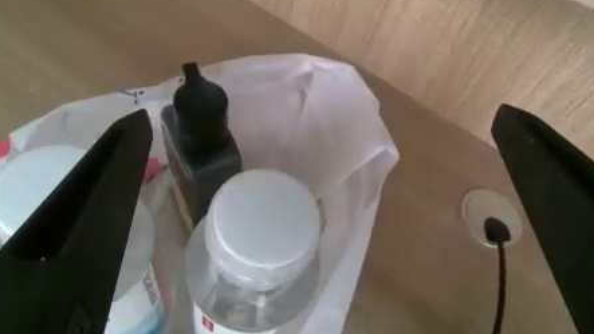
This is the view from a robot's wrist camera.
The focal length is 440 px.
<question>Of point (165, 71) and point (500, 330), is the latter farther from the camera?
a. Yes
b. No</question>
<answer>b.</answer>
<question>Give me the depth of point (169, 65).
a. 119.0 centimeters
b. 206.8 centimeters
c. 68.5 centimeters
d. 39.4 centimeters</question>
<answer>d.</answer>
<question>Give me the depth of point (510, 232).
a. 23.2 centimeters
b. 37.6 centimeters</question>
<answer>b.</answer>
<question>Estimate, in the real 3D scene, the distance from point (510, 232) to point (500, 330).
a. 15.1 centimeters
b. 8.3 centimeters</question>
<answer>b.</answer>
